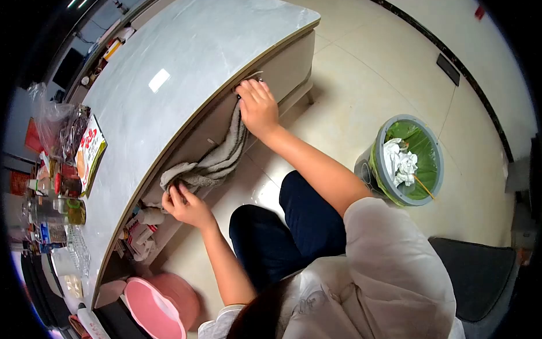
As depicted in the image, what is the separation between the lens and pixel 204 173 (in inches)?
15.25

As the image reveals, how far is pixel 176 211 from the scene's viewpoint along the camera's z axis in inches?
11.85

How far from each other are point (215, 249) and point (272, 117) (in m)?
0.288

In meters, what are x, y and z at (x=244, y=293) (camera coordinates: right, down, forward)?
(-0.055, 0.255, 0.299)

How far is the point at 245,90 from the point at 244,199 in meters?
0.462

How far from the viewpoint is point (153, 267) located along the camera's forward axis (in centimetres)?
63.4

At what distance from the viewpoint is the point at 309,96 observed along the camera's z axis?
73.9 centimetres

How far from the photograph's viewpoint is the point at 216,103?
31.0cm

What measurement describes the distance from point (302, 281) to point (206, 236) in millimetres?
205

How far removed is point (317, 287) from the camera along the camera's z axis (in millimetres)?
207

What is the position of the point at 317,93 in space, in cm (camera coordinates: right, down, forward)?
(20.9, -34.6, 73.0)

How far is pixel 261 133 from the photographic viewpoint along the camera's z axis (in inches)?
13.83

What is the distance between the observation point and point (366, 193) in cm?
27.9

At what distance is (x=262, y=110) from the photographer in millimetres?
313

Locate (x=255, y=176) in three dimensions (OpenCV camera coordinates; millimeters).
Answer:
(-60, 28, 710)

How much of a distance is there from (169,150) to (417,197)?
0.640m
